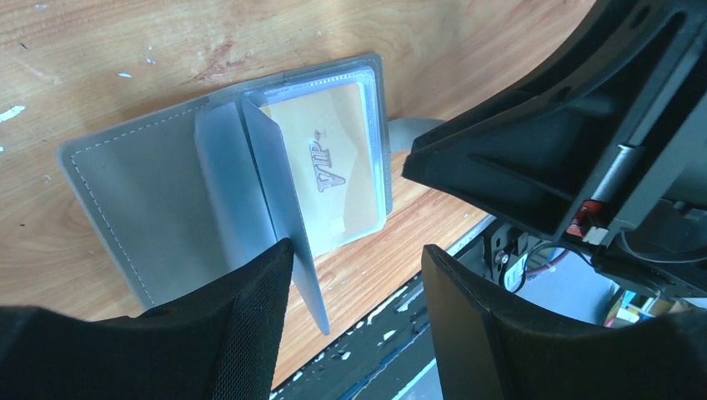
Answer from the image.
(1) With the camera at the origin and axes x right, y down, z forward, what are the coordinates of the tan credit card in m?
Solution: -0.019, -0.042, 0.177
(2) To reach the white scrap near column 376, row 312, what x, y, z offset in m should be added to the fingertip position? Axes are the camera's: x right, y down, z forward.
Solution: 0.014, 0.068, 0.139
